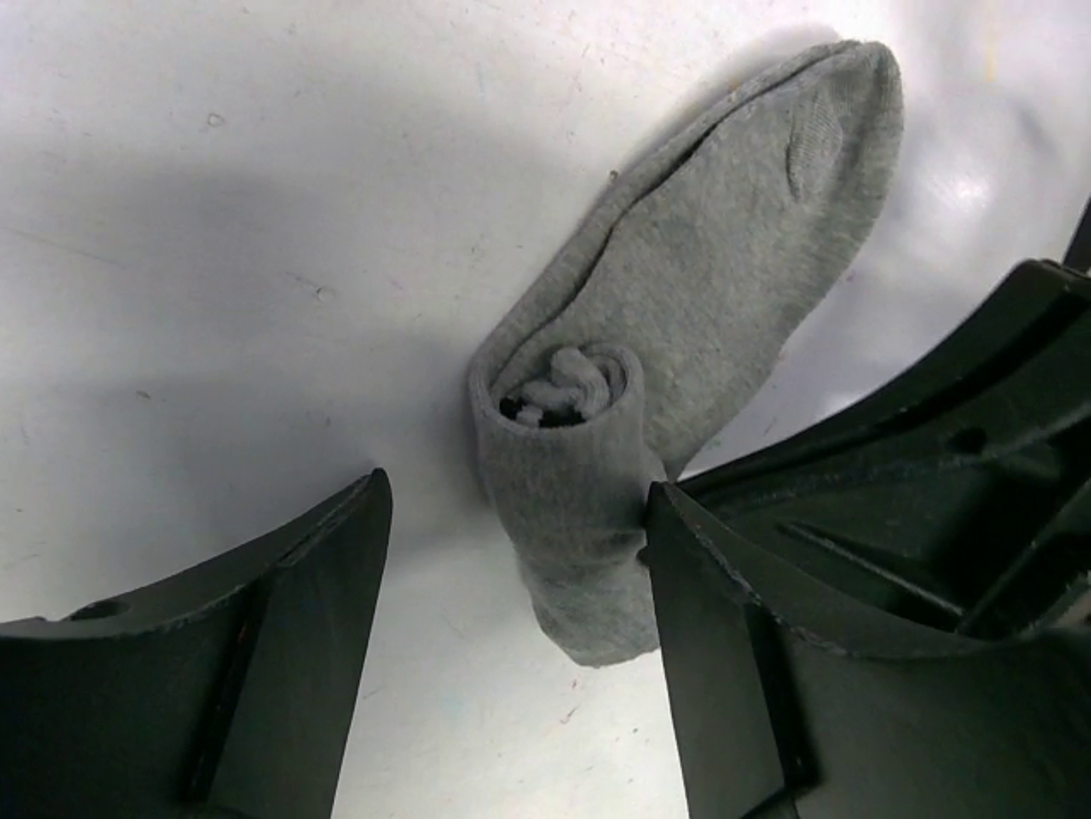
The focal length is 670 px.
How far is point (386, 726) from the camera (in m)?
0.183
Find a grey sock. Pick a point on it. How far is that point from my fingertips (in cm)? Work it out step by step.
Where the fingertips would meet: pixel (516, 493), depth ≈ 14.9 cm
Grey sock: pixel (716, 290), depth ≈ 18.0 cm
Ahead = object depth - fingertip depth = 18.0 - 14.9 = 3.1 cm
Right of the fingertips ≈ 5.3 cm
Down from the fingertips ≈ -5.1 cm
Total distance = sqrt(ahead^2 + right^2 + down^2) = sqrt(3.1^2 + 5.3^2 + (-5.1)^2) = 8.0 cm
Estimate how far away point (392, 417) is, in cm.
14.8
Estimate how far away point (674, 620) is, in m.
0.119
